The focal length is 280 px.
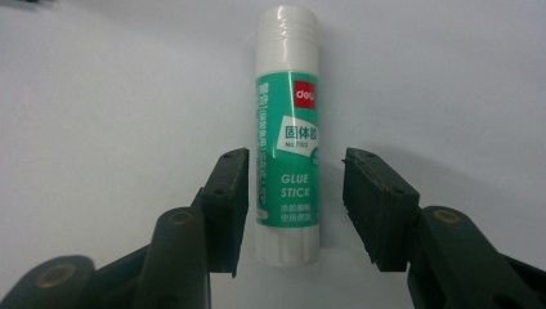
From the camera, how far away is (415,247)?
6.7 centimetres

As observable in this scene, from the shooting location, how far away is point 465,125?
0.114m

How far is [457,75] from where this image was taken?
0.376 ft

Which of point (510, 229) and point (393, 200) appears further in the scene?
point (510, 229)

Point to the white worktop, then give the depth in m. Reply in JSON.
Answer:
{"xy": [97, 97], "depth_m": 0.148}

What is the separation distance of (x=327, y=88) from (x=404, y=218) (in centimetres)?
7.2

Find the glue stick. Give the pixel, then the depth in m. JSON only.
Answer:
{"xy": [287, 134], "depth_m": 0.101}

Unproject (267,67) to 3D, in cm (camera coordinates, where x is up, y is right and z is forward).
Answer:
(3.3, -0.2, 10.4)

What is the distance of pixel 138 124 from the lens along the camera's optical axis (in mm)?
143

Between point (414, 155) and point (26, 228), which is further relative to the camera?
point (26, 228)

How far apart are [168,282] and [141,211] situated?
0.346 ft

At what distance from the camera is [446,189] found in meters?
0.115

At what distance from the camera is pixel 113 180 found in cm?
14.5

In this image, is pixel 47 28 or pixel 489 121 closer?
pixel 489 121

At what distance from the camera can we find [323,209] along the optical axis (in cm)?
12.4

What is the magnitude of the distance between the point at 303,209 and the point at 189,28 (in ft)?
0.341

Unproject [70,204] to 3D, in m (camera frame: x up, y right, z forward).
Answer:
(-0.027, -0.109, 0.150)

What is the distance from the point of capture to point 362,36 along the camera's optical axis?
12.2 cm

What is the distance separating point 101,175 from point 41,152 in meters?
0.040
